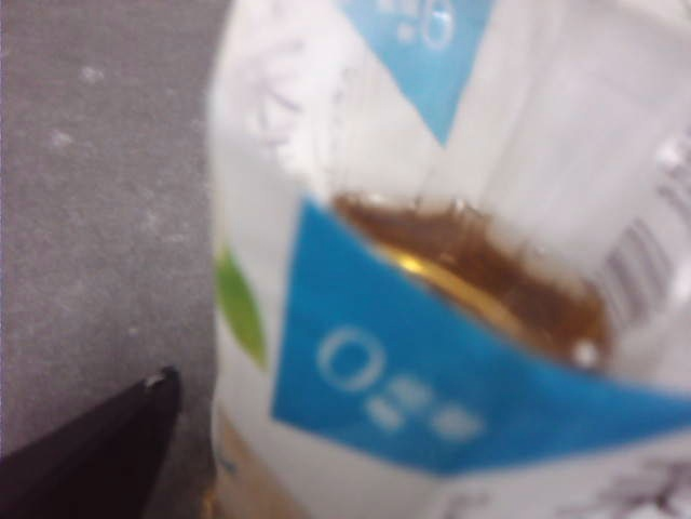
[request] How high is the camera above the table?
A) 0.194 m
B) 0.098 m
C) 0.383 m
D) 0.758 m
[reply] A
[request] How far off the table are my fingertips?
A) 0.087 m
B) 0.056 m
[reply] A
